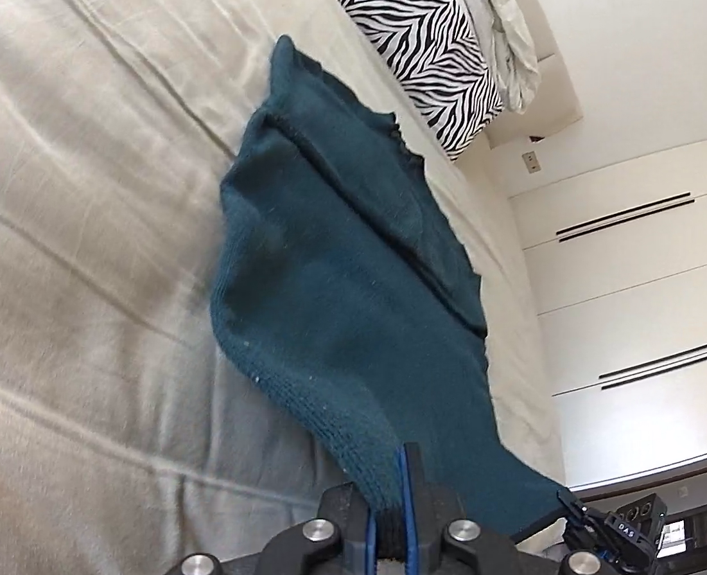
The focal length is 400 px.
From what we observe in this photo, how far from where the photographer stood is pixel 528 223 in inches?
95.22

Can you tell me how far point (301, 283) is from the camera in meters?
0.276

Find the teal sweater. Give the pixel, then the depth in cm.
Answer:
(347,291), 31.8 cm

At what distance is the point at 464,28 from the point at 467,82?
150 mm

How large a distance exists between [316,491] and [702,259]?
7.736 feet

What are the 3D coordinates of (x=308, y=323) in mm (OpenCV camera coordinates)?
(-31, 24, 265)

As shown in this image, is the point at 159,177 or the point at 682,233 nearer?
the point at 159,177

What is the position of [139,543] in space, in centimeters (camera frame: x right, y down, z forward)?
(-8.9, 9.6, 11.5)

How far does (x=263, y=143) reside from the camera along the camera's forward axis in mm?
278

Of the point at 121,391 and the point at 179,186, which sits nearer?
the point at 121,391

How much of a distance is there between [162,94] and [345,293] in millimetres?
205

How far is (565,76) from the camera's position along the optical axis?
5.519ft

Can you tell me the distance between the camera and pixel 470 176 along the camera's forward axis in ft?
3.614

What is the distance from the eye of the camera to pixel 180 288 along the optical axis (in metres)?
0.188

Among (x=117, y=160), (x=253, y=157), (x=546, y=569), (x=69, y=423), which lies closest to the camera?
(x=546, y=569)

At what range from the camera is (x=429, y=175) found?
0.680 metres

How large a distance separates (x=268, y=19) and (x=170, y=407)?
0.409 meters

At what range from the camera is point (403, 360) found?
1.166 ft
